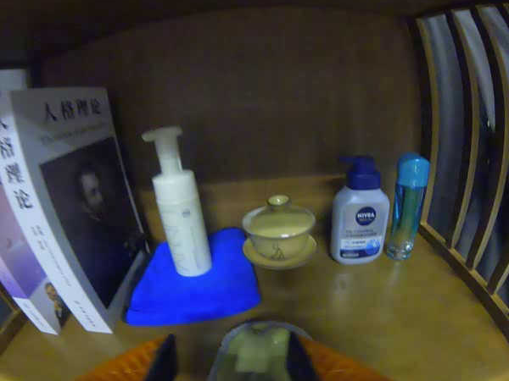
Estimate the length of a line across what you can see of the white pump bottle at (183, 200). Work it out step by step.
Physical size ≈ 4.4 cm
Edge pixels: (157, 207), (199, 197)
Size in pixels = √((199 − 157)² + (207 − 197)²) = 43 px
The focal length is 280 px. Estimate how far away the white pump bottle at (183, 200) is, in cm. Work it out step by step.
Distance = focal length × physical size / size in pixels = 280 × 4.4 / 43 = 28.7 cm
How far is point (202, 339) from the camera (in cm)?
23.2
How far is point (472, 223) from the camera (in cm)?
22.2
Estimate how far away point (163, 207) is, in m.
0.27
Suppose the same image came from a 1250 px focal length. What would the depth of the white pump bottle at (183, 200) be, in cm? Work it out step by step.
Distance = focal length × physical size / size in pixels = 1250 × 4.4 / 43 = 127.9 cm
